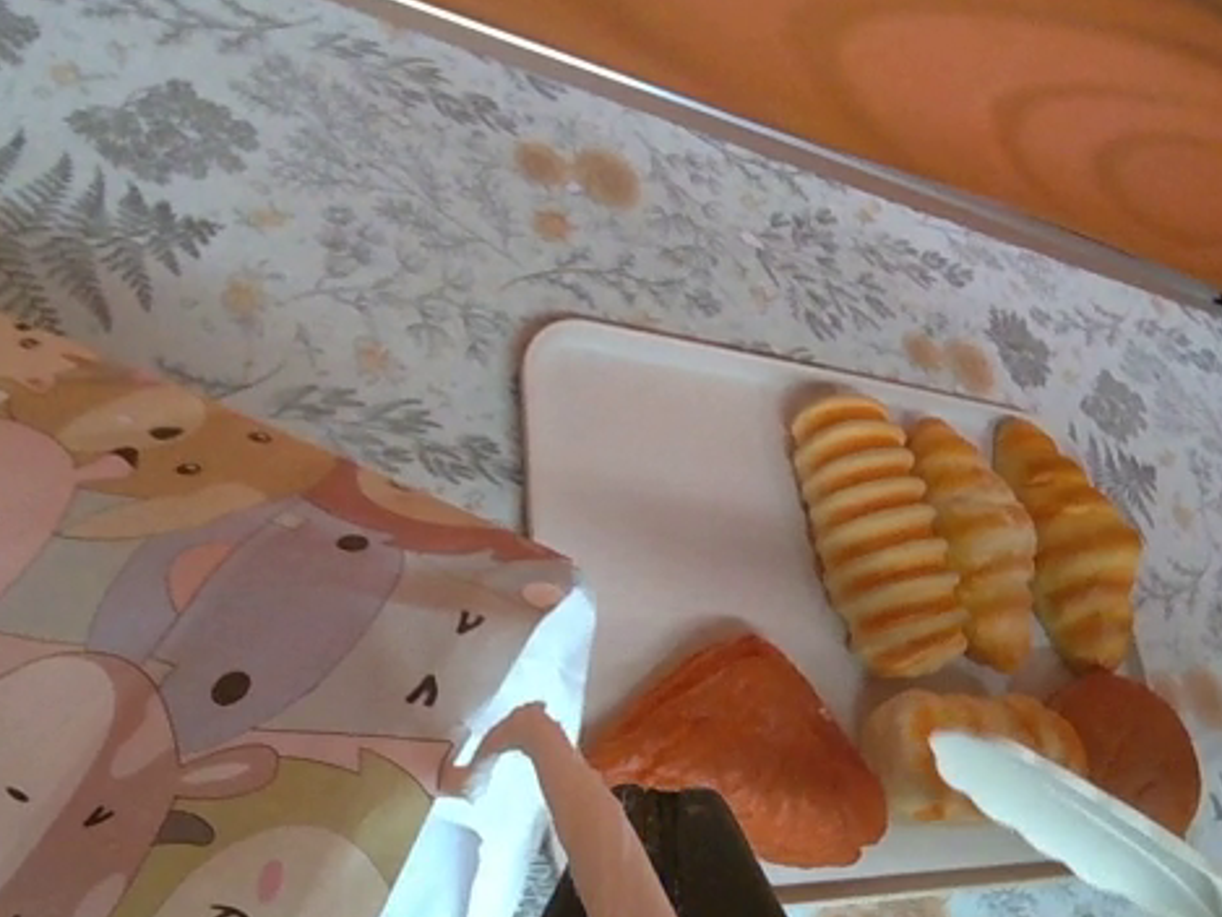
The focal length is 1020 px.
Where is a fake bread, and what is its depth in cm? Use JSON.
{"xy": [874, 527], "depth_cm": 48.9}
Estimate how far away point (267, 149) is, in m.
0.46
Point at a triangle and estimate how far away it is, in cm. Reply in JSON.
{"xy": [743, 748], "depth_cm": 39.8}
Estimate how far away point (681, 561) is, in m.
0.47
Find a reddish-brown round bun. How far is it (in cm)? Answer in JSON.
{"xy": [1134, 748], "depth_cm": 49.9}
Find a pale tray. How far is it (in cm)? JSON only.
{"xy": [665, 462], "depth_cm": 49.3}
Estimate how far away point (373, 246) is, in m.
0.47
